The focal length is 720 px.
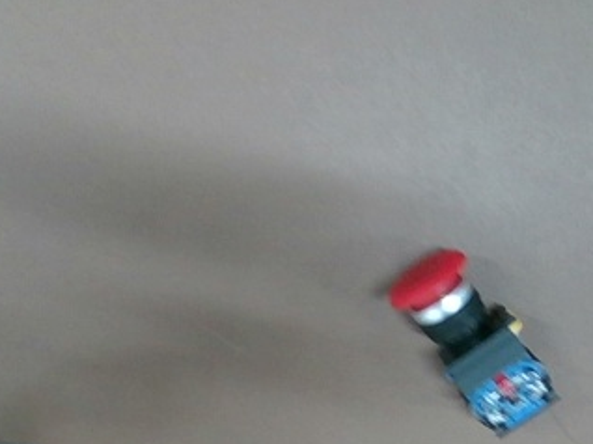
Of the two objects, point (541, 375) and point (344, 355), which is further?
point (344, 355)

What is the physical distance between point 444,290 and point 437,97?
3.40 inches

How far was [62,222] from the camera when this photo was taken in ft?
1.110

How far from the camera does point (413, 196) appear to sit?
1.078ft

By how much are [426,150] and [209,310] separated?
0.124m

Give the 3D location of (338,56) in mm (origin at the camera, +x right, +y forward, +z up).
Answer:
(18, 325, 73)

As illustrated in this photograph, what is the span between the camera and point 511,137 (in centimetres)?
32.4

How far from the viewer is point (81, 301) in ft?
1.119

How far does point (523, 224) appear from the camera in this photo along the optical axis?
1.072 ft

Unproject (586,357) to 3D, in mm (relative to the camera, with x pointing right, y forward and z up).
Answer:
(133, 330, -62)

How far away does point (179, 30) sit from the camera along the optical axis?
328mm

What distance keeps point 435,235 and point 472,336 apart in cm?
4.8

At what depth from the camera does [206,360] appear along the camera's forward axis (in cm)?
34.1

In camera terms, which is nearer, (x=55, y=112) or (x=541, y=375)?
(x=541, y=375)

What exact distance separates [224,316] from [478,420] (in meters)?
0.129

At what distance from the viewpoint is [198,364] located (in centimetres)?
34.1

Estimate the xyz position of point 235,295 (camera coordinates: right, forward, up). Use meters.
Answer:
(-0.029, 0.337, -0.035)

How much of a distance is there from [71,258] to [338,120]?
0.141 metres

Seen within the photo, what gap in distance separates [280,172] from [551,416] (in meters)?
0.169

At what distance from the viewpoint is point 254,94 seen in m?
0.329
